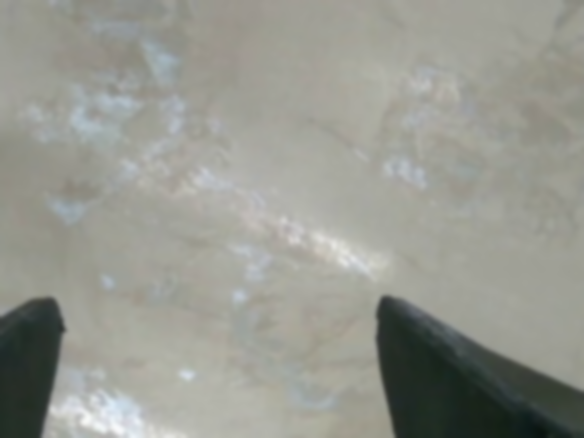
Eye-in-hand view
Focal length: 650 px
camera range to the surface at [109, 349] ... 14.0 inches
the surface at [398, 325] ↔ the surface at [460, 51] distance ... 12.3 inches
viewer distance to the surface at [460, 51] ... 16.2 inches
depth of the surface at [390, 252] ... 15.6 inches
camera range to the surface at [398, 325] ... 5.4 inches
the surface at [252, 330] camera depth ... 14.8 inches
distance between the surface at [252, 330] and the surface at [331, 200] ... 3.6 inches
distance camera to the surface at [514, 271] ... 16.4 inches
